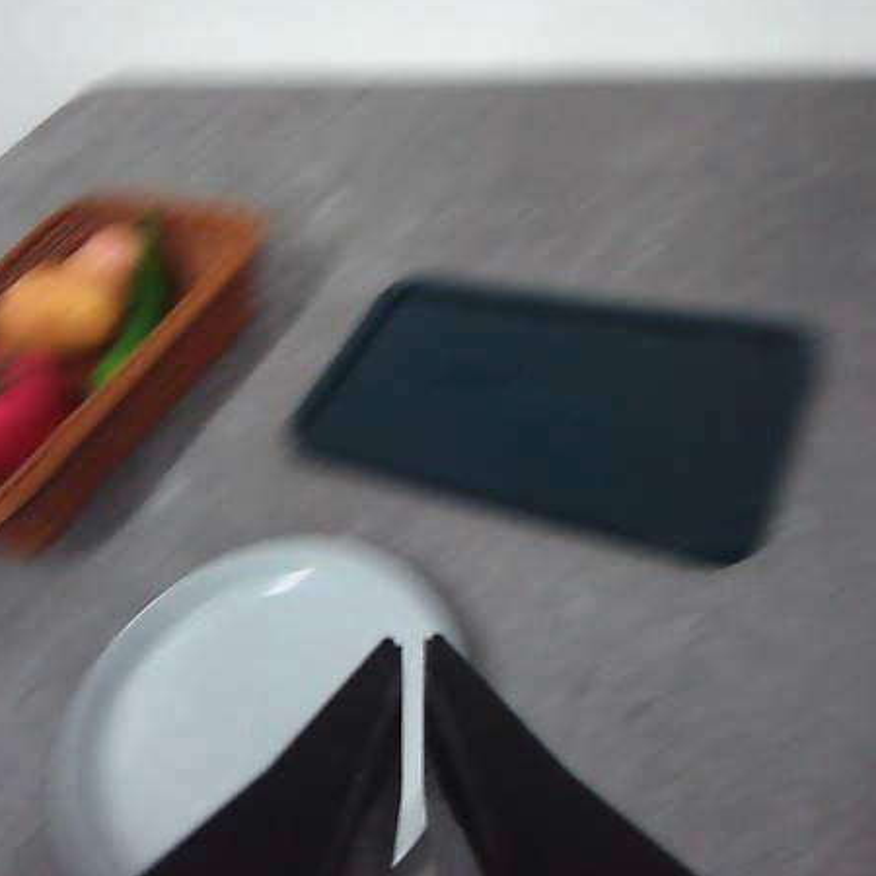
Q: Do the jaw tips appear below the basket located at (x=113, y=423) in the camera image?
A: yes
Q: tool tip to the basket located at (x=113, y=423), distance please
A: ~43.0 cm
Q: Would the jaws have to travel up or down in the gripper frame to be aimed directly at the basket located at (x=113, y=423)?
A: down
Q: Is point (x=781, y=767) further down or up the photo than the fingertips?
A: down
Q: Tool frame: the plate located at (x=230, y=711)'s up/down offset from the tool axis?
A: down 18.7 cm
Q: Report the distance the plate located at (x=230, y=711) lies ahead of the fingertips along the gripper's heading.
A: ~23.4 cm
